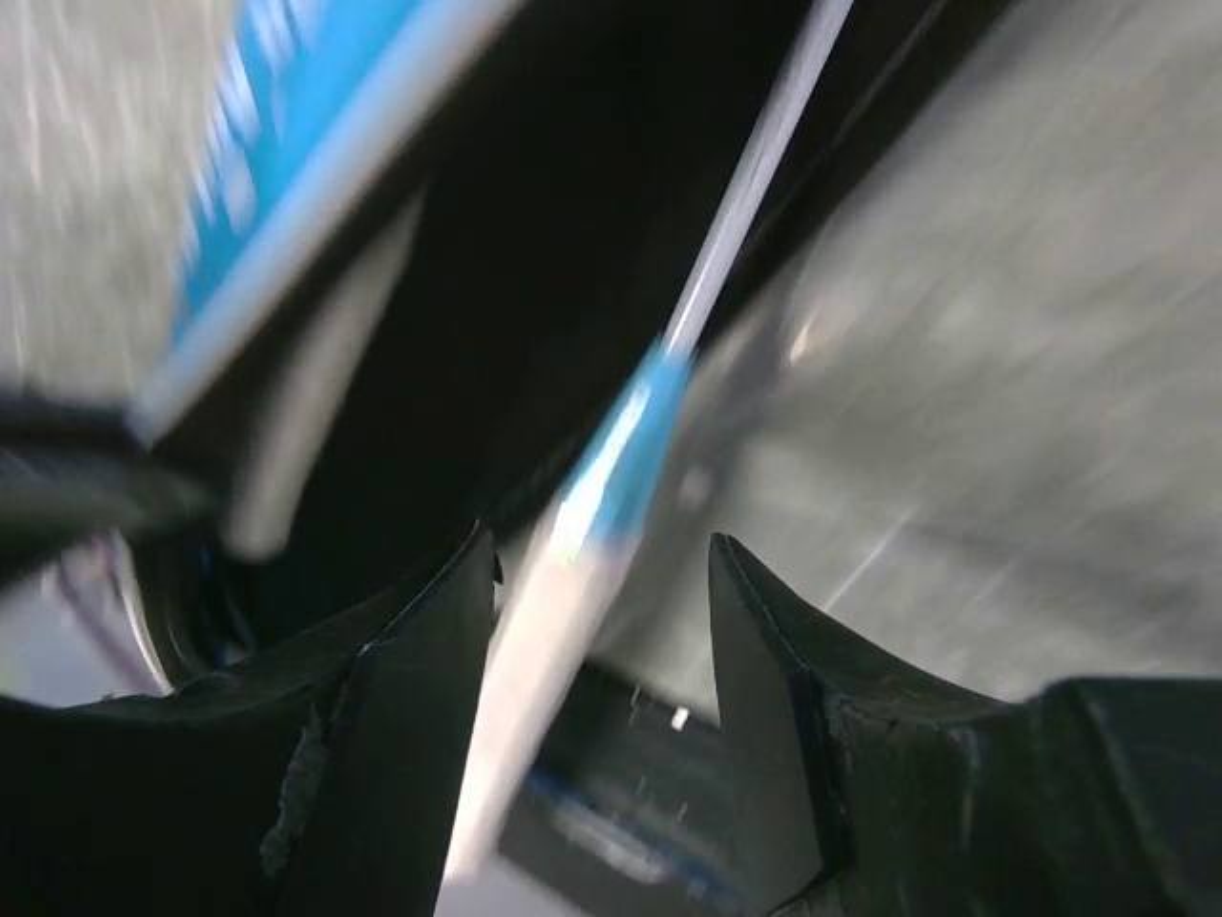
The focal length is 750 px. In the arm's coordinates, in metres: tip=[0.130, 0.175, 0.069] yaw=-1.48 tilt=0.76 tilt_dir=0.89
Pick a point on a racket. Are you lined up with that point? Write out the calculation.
Racket: at (615, 459)
Where the gripper would land if lowered straight down: (741, 455)
Gap right in the image ≈ -0.011 m
Gap up in the image ≈ 0.010 m
Image right, in the arm's axes = (cos(yaw), sin(yaw)) = (cos(-1.48), sin(-1.48)) = (0.091, -0.996)
Image up, in the arm's axes = (-sin(yaw), cos(yaw)) = (0.996, 0.091)
Move = gap right × image right + gap up × image up = -0.011 × (0.091, -0.996) + 0.010 × (0.996, 0.091) = (0.009, 0.012) m
New position = tip + move = (0.130, 0.175) + (0.009, 0.012) = (0.139, 0.187) m
Length of the move = √(0.009² + 0.012²) = 0.015 m
Lined up (within 0.02 m)? 0.015 < 0.02, so yes
